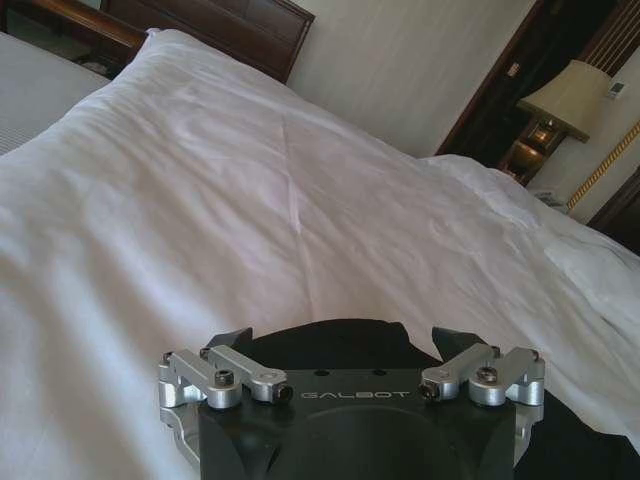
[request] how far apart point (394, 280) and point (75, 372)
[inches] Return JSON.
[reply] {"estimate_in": 14.4}
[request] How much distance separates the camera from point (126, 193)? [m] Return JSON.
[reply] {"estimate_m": 0.380}
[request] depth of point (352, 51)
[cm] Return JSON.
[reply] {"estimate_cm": 303.0}
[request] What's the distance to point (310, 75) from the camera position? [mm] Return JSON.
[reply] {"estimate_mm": 3074}
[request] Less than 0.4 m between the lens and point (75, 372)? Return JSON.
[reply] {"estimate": true}
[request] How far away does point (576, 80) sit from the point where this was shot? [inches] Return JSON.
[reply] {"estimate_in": 80.2}
